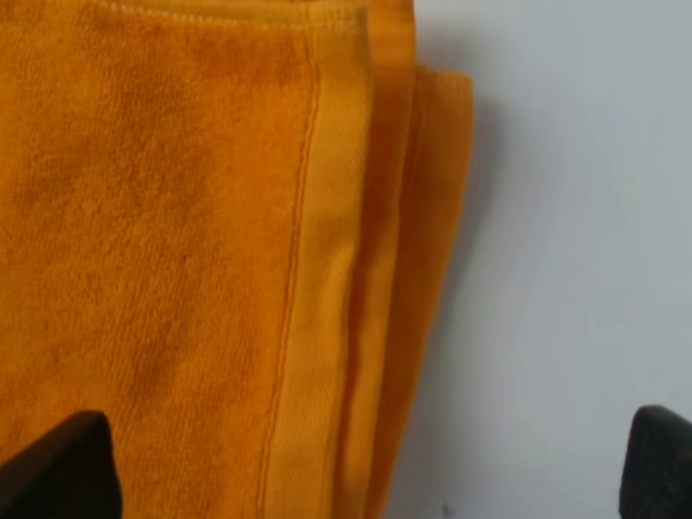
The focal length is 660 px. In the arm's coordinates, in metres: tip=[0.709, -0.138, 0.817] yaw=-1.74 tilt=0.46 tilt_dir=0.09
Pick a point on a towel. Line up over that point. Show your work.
Towel: pixel (210, 218)
Going straight down, the gripper lands at: (376, 382)
Gap right in the image ≈ -0.048 m
Gap up in the image ≈ 0.046 m
Image right, in the arm's axes = (cos(yaw), sin(yaw)) = (cos(-1.74), sin(-1.74)) = (-0.168, -0.986)
Image up, in the arm's axes = (-sin(yaw), cos(yaw)) = (0.986, -0.168)
Move = gap right × image right + gap up × image up = -0.048 × (-0.168, -0.986) + 0.046 × (0.986, -0.168) = (0.053, 0.040) m
Target = tip + move = (0.709, -0.138) + (0.053, 0.040) = (0.762, -0.098) m
Distance to move = √(0.053² + 0.040²) = 0.066 m
Lined up to begin with (within 0.02 m)? 0.066 ≥ 0.02, so no
